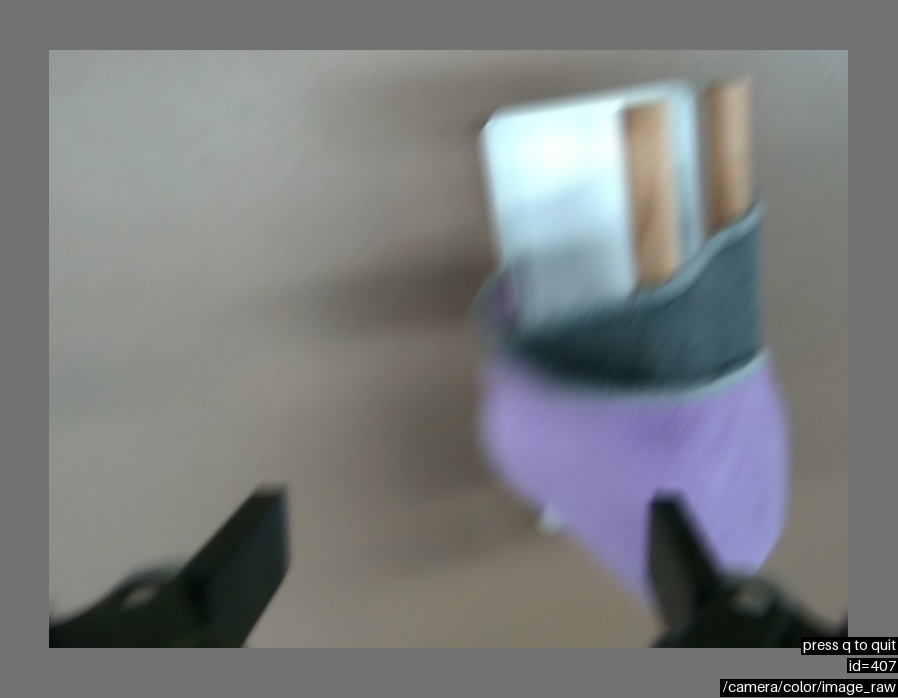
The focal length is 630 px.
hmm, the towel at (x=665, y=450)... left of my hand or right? right
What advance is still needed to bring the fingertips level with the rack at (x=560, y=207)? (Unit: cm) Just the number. 17.1
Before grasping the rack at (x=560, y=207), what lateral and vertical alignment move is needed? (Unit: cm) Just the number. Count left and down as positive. (-3.6, -9.3)
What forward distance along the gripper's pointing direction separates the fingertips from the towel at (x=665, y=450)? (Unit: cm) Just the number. 5.6
